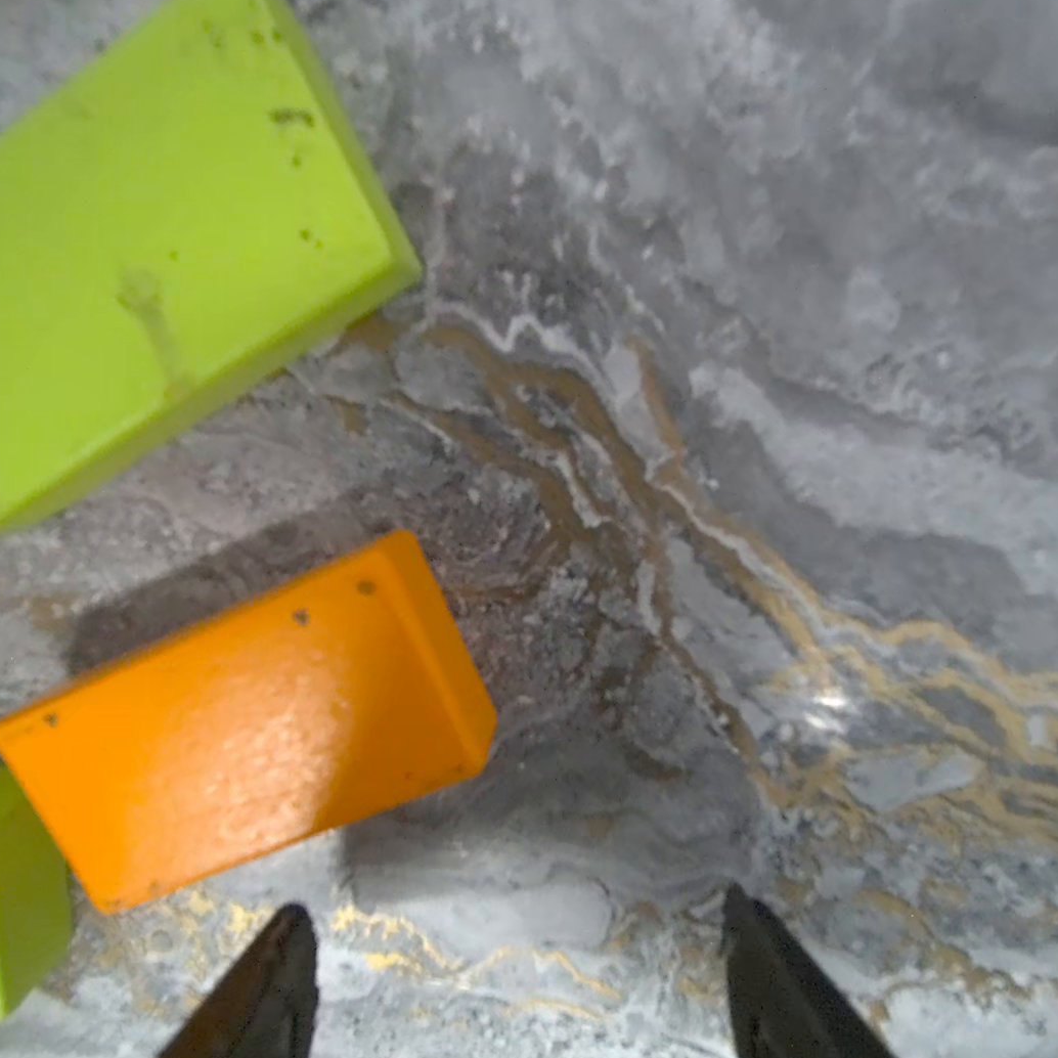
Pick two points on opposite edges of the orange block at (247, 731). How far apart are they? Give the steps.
Real size ≈ 2.7 cm
Edges: (197, 625), (299, 840)
Apparent size = √((299 - 197)² + (840 - 625)²) = 238 px
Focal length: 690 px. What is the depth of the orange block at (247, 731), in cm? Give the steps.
Distance = focal length × real size / apparent size = 690 × 2.7 / 238 = 7.8 cm
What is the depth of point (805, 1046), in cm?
7.0
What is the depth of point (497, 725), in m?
0.099
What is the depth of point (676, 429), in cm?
8.8
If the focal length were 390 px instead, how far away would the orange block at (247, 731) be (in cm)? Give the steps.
Distance = focal length × real size / apparent size = 390 × 2.7 / 238 = 4.4 cm
